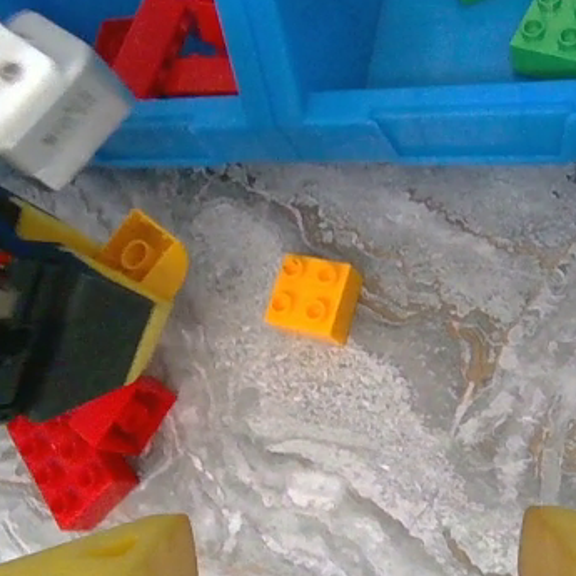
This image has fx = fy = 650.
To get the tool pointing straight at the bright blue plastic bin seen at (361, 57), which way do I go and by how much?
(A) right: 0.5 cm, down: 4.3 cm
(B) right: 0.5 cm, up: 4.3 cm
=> (B) right: 0.5 cm, up: 4.3 cm
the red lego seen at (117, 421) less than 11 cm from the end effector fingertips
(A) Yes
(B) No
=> (B) No
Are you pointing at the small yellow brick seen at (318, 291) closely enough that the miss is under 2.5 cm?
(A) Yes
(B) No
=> (B) No
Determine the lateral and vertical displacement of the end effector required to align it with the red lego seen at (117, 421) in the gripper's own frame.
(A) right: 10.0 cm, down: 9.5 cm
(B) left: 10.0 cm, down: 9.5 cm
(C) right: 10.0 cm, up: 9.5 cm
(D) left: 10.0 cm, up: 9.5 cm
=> (B) left: 10.0 cm, down: 9.5 cm
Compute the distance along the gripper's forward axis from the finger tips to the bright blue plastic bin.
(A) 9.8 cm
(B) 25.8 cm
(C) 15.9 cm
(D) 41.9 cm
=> (B) 25.8 cm
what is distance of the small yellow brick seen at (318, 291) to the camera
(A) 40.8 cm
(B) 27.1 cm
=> (B) 27.1 cm
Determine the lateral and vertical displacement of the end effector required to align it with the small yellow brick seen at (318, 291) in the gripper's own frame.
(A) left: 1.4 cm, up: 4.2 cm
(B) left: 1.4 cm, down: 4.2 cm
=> (B) left: 1.4 cm, down: 4.2 cm
